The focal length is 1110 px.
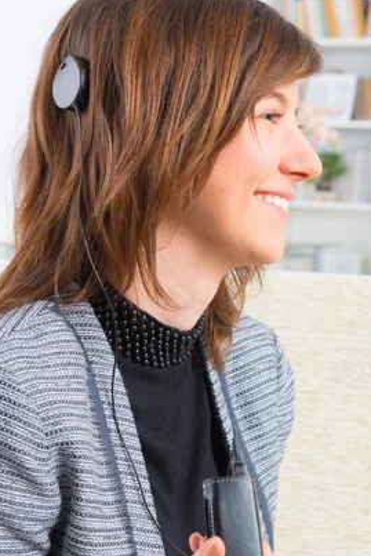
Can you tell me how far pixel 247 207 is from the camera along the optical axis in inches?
41.7

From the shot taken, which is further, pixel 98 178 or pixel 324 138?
pixel 324 138

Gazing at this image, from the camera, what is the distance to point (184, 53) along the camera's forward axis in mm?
1030

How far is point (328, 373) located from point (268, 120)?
0.42 metres

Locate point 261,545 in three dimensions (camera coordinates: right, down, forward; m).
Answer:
(0.06, 0.20, 0.81)

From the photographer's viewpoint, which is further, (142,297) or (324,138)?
(324,138)

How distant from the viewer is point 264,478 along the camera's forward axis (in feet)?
3.96

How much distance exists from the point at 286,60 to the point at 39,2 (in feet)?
16.7

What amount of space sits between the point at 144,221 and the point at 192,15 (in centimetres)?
20

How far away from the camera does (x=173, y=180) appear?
102 cm

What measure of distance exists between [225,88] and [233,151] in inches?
2.3

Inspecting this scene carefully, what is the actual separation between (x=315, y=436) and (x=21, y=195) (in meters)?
0.49

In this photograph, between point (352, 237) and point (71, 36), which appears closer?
point (71, 36)

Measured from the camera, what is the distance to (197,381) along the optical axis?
1181mm

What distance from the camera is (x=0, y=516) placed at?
36.4 inches

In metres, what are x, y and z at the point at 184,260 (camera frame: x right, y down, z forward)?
(0.00, -0.02, 1.08)

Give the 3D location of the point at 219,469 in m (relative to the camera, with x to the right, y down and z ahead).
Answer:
(0.04, 0.20, 1.16)

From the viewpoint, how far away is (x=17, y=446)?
3.05 feet

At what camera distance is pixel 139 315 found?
107cm

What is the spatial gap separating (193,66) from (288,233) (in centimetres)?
513

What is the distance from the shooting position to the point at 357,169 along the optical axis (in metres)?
5.79
